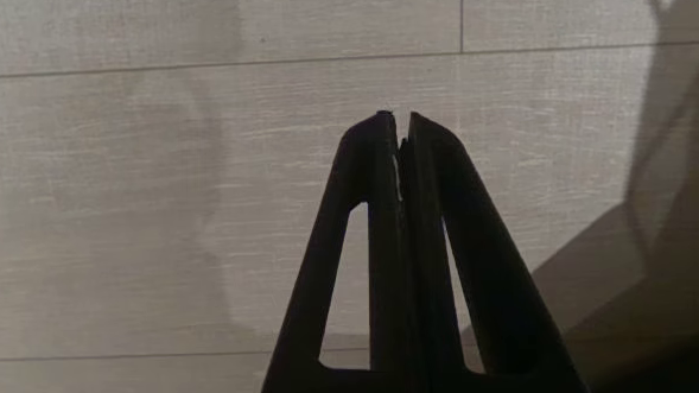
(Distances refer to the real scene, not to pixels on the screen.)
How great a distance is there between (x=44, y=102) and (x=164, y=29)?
0.09 metres

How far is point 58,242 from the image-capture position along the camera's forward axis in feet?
1.59

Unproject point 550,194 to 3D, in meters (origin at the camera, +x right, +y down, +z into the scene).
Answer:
(0.121, -0.002, 0.470)

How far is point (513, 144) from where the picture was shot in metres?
0.46

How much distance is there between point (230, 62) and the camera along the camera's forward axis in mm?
435

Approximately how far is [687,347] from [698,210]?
10.0 centimetres

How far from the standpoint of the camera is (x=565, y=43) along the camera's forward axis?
432mm

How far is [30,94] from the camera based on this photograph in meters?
0.44

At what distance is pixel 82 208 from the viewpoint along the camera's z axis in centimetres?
47.3

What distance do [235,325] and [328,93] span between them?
0.17 metres

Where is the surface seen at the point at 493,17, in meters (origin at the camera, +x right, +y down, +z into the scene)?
(0.079, -0.099, 0.425)

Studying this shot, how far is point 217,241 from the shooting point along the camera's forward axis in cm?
48.3

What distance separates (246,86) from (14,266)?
196mm

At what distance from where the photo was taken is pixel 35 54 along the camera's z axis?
43.3 centimetres

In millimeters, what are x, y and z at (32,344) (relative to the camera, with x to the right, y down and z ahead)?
(-213, 100, 516)

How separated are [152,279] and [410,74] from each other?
0.689 feet

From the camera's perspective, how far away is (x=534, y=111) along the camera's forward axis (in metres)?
0.45

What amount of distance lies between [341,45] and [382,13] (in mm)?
29
